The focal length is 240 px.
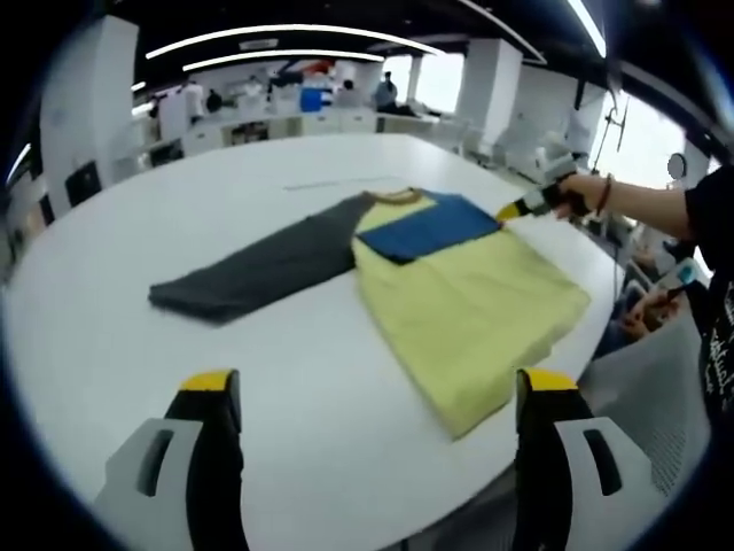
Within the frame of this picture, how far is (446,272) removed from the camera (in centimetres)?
31.9

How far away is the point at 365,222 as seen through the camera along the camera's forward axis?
1.286 ft

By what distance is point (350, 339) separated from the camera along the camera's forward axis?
0.23 meters

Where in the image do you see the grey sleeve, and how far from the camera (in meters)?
(258, 269), 0.282 meters

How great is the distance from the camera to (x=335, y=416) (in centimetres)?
16.9

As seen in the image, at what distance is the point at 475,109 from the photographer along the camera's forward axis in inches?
134.26

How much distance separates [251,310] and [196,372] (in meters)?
0.09

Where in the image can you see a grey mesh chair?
(648, 380)

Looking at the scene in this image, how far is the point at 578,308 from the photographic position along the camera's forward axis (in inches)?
11.50

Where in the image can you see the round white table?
(104, 333)

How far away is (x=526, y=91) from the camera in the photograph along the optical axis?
9.808 ft

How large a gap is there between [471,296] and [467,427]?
0.17 m

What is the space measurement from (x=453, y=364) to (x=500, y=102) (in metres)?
4.65

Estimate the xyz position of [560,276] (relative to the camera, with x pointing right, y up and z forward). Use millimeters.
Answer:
(333, -10, 351)

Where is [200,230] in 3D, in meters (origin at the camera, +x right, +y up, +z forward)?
(-0.307, 0.070, 0.339)

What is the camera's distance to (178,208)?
1.295ft

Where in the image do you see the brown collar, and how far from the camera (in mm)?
[397, 196], 481 mm

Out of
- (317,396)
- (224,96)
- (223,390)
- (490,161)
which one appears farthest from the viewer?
(224,96)

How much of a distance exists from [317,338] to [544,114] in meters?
5.05

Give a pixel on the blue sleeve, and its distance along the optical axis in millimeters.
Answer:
(434, 225), 408 millimeters

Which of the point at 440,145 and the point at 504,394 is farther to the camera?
the point at 440,145

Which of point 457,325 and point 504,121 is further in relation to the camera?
point 504,121
